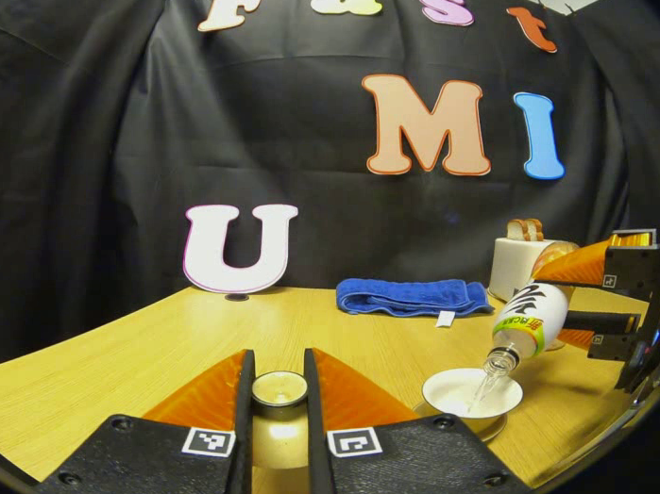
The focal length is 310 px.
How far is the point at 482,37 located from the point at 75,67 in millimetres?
1166

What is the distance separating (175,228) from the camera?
74.7cm

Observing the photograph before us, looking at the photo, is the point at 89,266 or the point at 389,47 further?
the point at 389,47

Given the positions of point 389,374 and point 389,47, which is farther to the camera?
point 389,47

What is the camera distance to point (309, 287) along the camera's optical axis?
798 mm

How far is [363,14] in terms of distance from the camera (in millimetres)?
667

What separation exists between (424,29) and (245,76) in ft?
1.926

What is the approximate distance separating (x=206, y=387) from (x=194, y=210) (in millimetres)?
765

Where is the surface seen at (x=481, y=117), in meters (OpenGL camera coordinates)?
(0.440, 0.387, -0.696)

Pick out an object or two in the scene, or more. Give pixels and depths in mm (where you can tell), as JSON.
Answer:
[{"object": "folded blue towel", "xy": [414, 295], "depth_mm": 614}, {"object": "teacup lid", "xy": [279, 390]}, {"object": "wooden table", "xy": [103, 372], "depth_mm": 230}, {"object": "white toaster", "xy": [518, 264], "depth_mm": 559}]

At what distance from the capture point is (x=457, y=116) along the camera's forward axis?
702mm

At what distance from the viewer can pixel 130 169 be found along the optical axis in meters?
0.650

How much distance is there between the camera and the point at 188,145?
75.3cm

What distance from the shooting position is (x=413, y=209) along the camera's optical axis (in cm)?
74.9

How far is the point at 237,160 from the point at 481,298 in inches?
29.05

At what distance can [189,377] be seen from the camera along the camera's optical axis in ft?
0.898

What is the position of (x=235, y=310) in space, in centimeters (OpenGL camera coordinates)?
(-17.6, -14.2, -54.8)

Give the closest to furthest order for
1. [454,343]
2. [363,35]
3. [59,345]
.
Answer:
1. [59,345]
2. [454,343]
3. [363,35]
